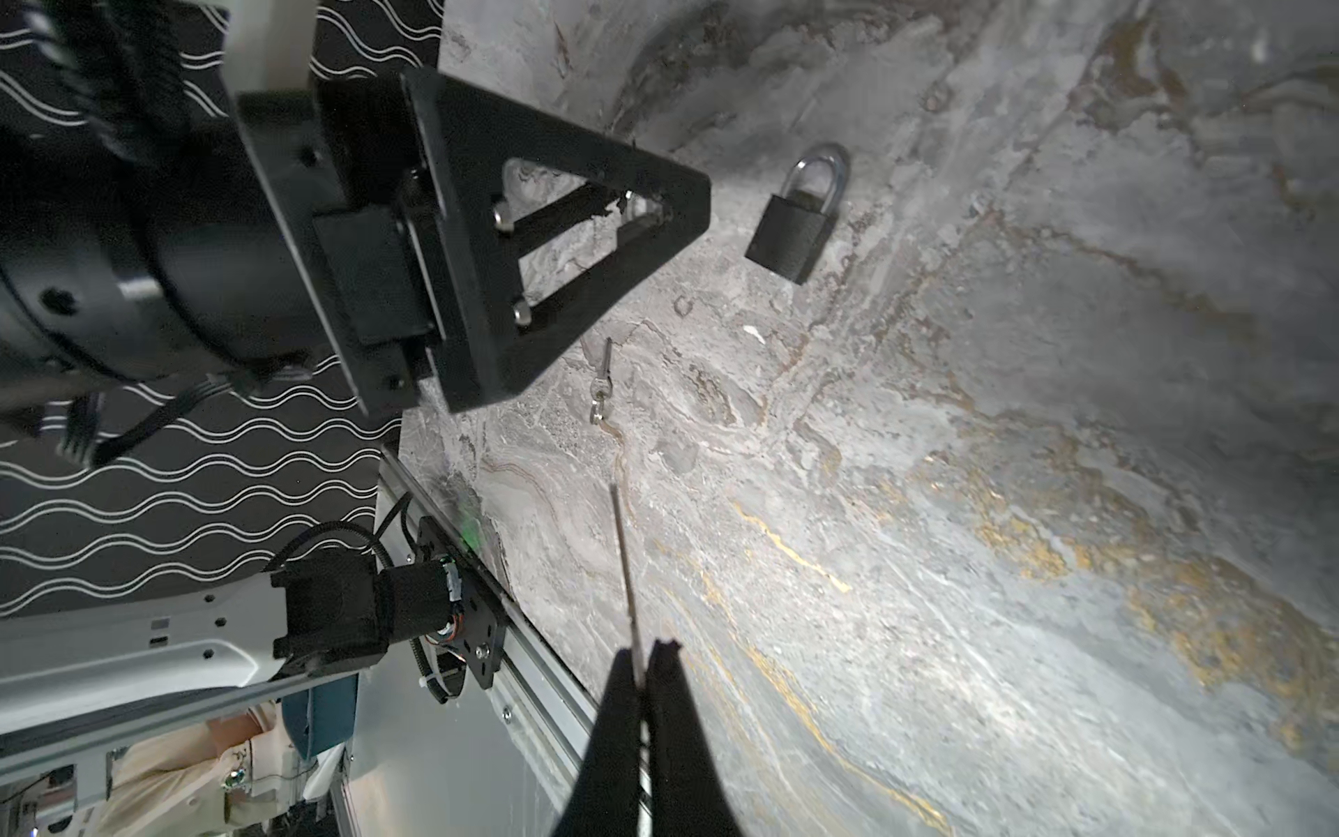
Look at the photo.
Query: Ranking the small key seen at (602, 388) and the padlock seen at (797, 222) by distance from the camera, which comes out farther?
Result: The small key
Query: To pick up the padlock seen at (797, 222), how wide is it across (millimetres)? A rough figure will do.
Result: Roughly 28 millimetres
